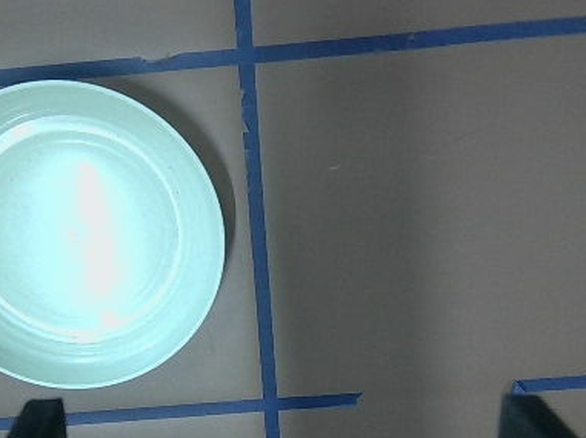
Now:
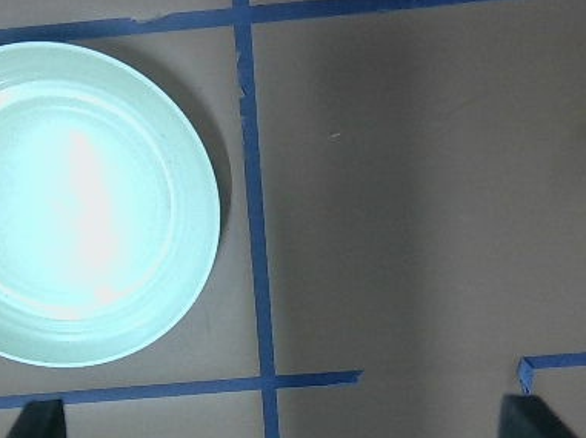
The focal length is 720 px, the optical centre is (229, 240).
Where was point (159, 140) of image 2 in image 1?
[167, 172]
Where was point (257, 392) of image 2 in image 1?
[260, 414]
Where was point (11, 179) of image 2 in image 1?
[26, 208]
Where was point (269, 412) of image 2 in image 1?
[272, 434]
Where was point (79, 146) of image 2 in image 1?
[91, 177]
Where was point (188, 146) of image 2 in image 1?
[195, 178]
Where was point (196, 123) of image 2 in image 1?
[202, 156]
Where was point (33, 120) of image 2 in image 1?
[47, 153]
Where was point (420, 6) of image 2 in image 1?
[414, 47]
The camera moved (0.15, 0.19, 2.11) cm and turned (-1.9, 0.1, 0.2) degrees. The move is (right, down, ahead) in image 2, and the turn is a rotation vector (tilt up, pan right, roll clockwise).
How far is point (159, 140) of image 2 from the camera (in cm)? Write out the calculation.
Match in image 1: (167, 172)
Lens distortion: small
Without the rotation = (167, 172) rotated by (1.9, -0.1, -0.2) degrees = (165, 148)
Disparity in y = 148 - 140 = 8 px, too small to triangulate
Depth by eye ~ 42.1 cm
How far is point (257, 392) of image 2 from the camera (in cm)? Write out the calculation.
Match in image 1: (260, 414)
Lens distortion: small
Without the rotation = (260, 414) rotated by (1.9, -0.1, -0.2) degrees = (259, 389)
Disparity in y = 389 - 392 = -3 px, too small to triangulate
Depth by eye ~ 48.7 cm
